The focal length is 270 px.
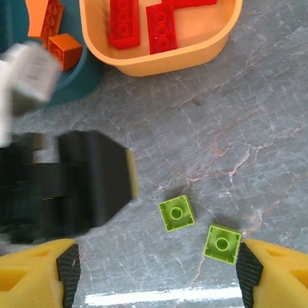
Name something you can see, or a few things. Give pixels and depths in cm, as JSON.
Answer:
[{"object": "grey marbled table", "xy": [290, 126], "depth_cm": 28.4}]

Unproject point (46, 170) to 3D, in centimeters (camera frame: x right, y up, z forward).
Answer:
(-5.7, -0.9, 14.2)

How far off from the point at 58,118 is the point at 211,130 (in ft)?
0.664

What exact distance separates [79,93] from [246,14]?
219 millimetres

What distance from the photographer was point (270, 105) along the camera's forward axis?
0.956ft

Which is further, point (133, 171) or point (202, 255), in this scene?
point (202, 255)

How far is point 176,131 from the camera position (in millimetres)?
315

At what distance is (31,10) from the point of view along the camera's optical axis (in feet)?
1.121

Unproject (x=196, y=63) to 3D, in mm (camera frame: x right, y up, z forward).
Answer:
(48, 102, 299)

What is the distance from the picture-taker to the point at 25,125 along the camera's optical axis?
369 mm

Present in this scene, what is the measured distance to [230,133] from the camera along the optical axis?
299 mm

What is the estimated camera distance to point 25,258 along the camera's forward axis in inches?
2.94

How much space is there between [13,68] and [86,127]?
0.180 meters

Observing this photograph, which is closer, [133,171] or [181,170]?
[133,171]

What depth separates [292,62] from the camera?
0.290 meters

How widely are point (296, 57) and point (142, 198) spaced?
0.775 feet

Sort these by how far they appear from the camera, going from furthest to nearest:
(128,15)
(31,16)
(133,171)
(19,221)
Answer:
(31,16) > (128,15) > (133,171) > (19,221)

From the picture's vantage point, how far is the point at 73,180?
15.4cm
